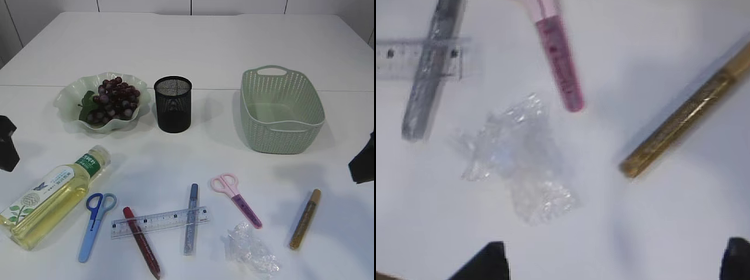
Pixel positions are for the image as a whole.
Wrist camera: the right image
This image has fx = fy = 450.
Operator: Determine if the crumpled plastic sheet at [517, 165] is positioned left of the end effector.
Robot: yes
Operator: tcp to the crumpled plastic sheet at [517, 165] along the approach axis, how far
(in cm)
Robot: approx. 19.6 cm
